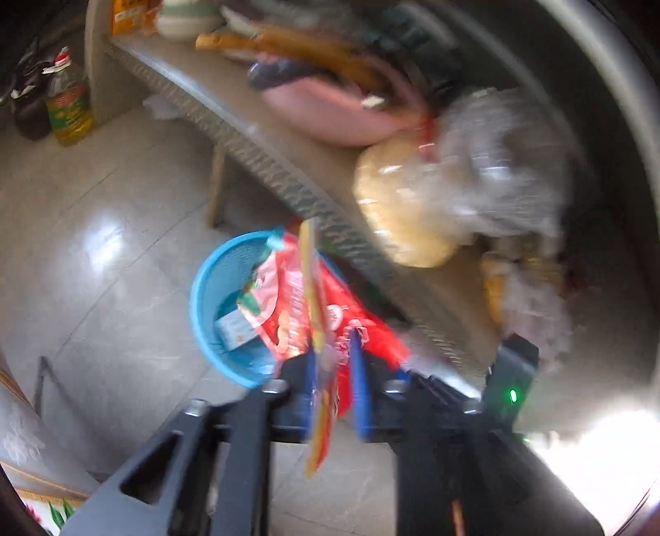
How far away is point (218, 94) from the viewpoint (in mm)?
264

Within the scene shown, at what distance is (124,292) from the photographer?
0.426m

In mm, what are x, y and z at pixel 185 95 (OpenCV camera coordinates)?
(-209, -265, 250)

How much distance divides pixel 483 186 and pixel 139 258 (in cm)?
63.6

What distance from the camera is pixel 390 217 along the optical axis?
10.95 inches

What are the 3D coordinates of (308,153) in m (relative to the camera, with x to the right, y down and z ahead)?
(-0.027, -0.156, 0.291)

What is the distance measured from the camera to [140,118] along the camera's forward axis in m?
0.534

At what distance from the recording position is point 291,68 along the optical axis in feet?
0.523

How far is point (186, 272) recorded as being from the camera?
1.669 ft

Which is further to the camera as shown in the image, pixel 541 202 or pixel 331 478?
pixel 331 478

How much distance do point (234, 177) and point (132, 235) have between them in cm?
31.2

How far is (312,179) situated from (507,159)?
0.691 feet

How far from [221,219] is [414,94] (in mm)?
492

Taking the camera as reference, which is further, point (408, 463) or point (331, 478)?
point (331, 478)

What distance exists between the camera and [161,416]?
38.7cm

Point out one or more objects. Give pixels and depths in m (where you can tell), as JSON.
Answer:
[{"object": "low metal shelf", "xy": [289, 173], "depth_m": 0.275}, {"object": "oil bottle", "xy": [68, 107]}, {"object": "round blue mesh basket", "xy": [206, 297]}, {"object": "pink pot", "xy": [330, 116], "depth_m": 0.235}]

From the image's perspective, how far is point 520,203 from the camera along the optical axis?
0.183m

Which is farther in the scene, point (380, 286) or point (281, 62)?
point (380, 286)
